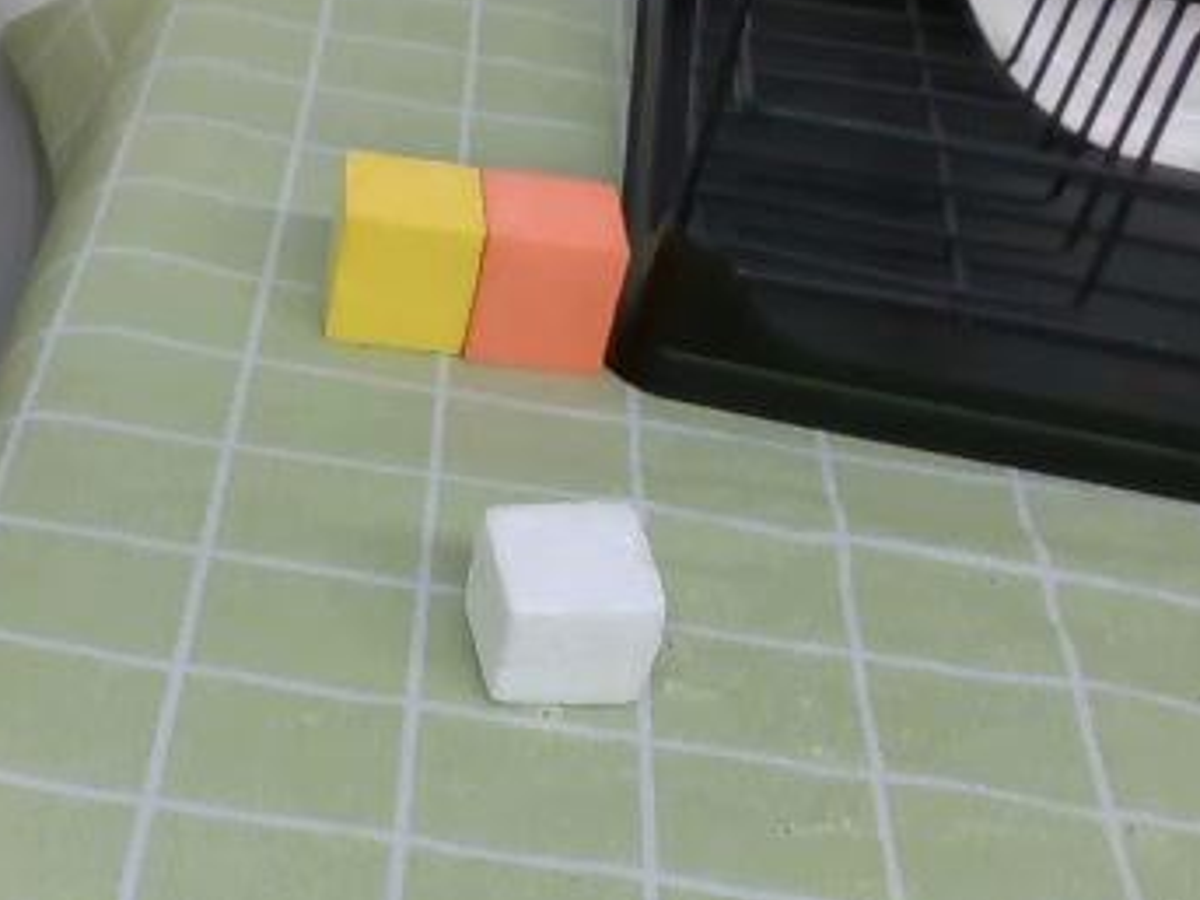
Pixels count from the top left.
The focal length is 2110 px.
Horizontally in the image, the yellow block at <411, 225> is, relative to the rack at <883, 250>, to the left.
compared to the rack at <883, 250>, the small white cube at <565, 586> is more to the left in this shot.
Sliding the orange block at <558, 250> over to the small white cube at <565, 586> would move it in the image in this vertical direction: down.
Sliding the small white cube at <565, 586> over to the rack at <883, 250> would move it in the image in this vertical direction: up.
